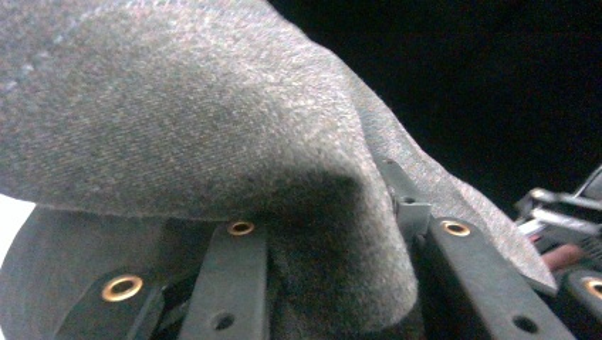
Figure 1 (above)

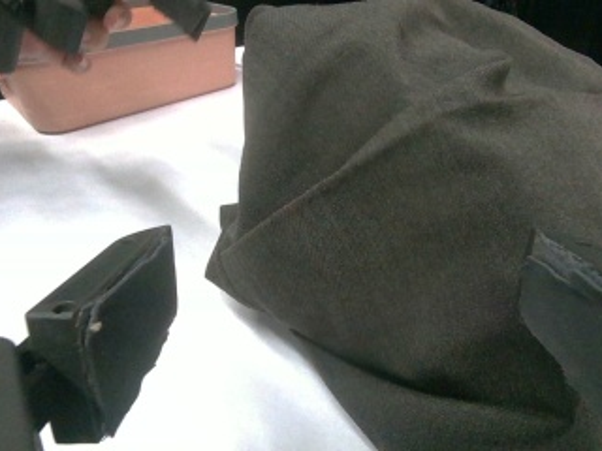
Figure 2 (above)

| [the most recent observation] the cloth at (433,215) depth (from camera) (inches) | 5.3 |
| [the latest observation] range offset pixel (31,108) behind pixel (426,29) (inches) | 9.7 |
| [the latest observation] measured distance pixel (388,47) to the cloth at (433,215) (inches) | 2.4 |
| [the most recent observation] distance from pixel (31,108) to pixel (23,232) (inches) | 7.2 |
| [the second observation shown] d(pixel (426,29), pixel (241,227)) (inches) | 4.5 |
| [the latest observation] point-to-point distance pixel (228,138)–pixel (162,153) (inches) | 2.6 |
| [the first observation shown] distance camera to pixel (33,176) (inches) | 2.7 |
